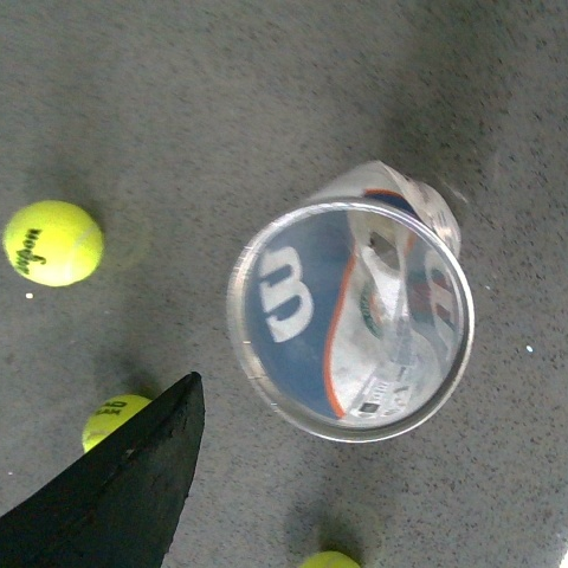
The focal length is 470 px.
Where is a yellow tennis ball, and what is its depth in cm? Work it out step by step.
Position in the image: (53, 239)
Endpoints: (53, 201), (53, 285)
Size in pixels = 285 - 201 = 84 px
True size ~ 6.9 cm
Distance = focal length * true size / size in pixels = 470 * 6.9 / 84 = 38.6 cm
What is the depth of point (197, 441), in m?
0.098
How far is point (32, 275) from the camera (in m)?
0.374
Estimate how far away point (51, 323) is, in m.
0.459
